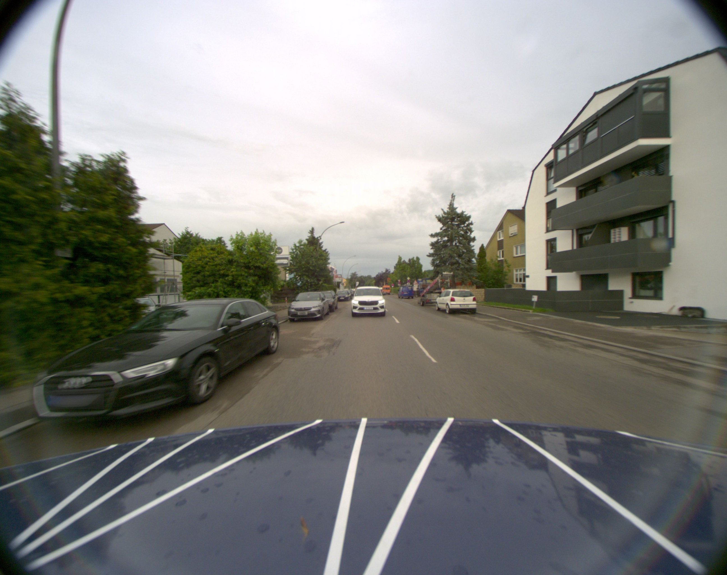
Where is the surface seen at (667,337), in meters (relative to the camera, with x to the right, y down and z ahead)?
(9.50, 1.48, 8.01)

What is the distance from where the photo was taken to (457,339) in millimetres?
8344

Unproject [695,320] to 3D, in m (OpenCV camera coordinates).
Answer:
(13.54, 1.24, 10.47)

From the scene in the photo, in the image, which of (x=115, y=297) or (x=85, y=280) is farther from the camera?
(x=115, y=297)

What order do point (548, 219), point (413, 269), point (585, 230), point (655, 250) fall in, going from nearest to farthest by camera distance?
point (655, 250) → point (585, 230) → point (548, 219) → point (413, 269)

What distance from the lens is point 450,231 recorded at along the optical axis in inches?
1178

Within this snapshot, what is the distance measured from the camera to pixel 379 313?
14.6 metres

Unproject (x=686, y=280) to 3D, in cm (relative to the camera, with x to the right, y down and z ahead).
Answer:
(1398, -42, 1111)

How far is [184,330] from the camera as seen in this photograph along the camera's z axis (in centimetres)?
530

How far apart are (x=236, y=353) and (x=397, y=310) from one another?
15.0 m

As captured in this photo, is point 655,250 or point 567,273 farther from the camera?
point 567,273

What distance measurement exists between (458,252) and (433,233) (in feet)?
14.0

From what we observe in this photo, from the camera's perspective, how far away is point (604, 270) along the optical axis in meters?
13.2

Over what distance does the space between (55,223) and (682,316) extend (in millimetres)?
20635

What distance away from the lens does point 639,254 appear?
11.6 metres

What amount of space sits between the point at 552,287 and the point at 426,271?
44070mm

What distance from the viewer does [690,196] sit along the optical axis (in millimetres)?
10880

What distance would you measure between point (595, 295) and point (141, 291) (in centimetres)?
1939

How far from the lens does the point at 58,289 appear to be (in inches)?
189

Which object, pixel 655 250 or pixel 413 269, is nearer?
pixel 655 250

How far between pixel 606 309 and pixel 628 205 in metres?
5.34

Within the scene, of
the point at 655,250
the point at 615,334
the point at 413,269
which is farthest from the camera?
the point at 413,269

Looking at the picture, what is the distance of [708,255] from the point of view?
34.1 feet
